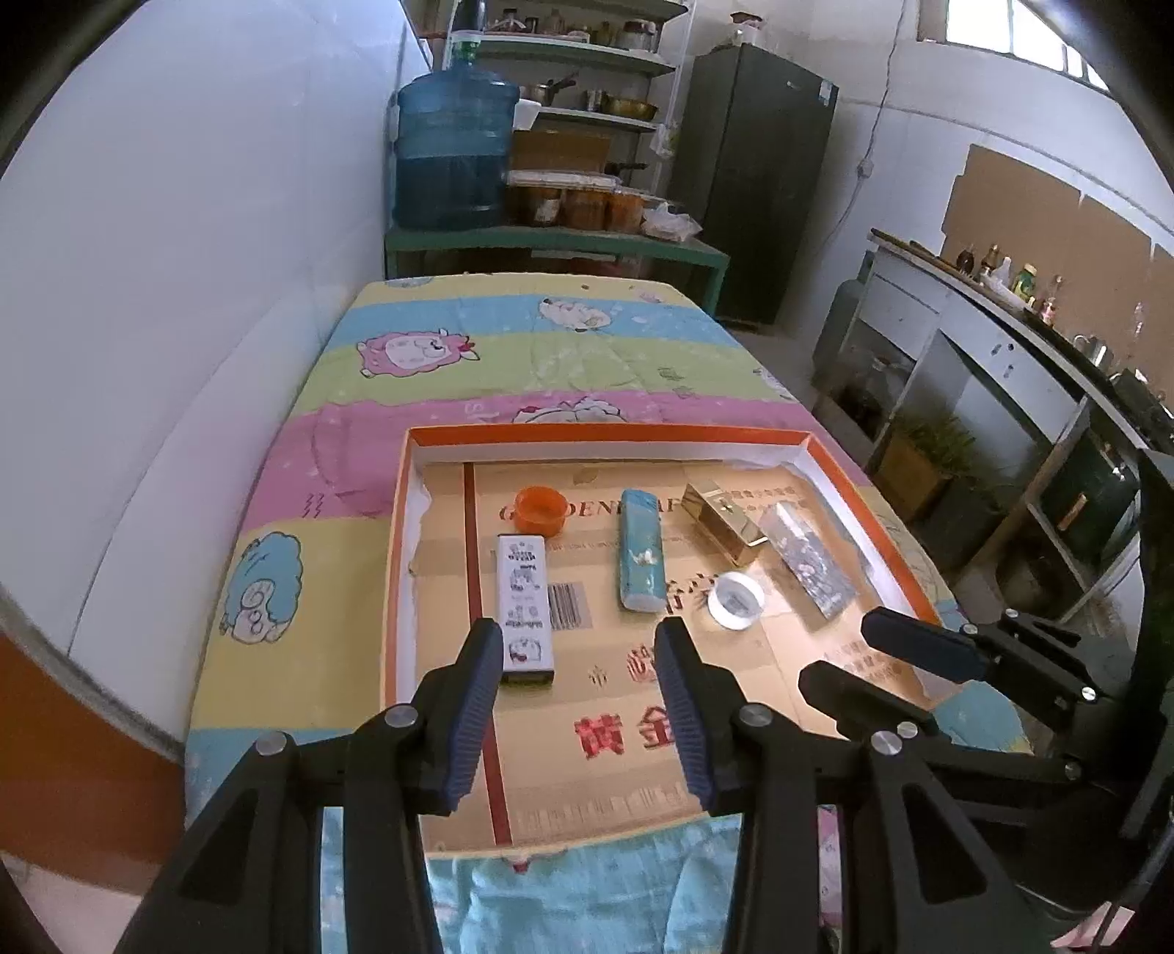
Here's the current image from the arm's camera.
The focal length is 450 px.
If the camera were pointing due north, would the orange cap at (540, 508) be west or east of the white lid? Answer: West
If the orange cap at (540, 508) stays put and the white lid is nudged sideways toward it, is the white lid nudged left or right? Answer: Left
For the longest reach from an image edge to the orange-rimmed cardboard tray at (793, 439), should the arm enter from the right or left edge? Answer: Left
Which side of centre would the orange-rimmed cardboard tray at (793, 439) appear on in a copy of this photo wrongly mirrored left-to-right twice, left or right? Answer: Right
